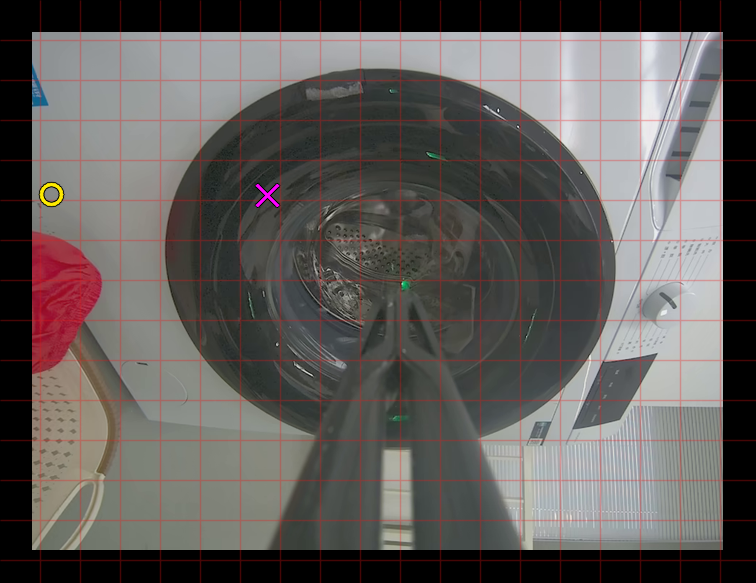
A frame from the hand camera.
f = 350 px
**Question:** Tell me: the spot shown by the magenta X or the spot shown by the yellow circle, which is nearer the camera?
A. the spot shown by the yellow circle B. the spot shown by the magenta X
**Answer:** B.

